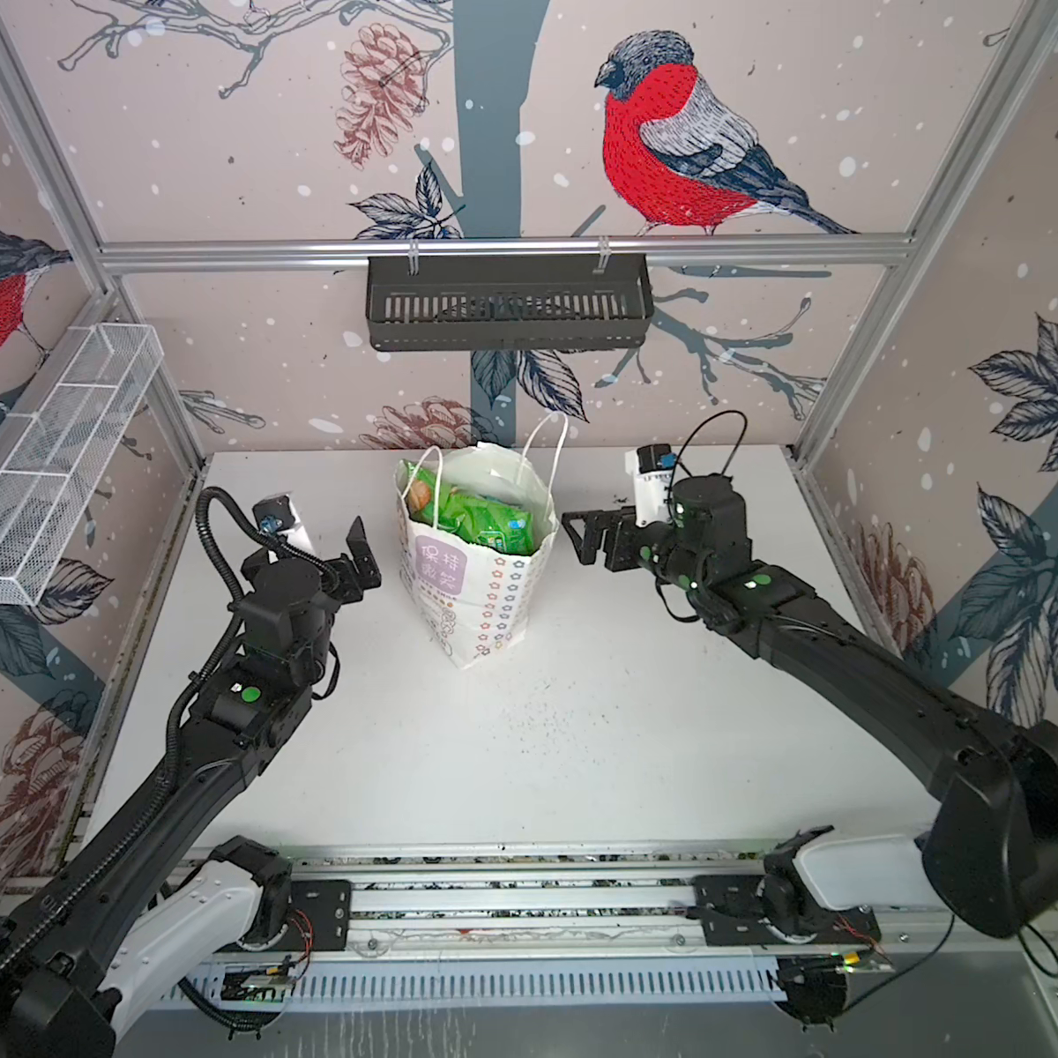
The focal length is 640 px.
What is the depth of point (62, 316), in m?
0.920
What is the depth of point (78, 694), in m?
0.916
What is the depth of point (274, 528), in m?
0.621
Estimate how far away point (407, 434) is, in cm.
123.5
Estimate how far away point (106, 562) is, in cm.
99.5
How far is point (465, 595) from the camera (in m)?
0.831
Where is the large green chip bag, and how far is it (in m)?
(429, 500), 0.845 m
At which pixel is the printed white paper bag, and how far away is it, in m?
(474, 549), 0.778 m
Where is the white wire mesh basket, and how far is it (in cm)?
(9, 546), 70.9 cm
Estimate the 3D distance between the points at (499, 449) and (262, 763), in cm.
50.2
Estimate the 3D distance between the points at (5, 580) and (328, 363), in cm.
62.4
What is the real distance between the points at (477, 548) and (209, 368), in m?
0.649
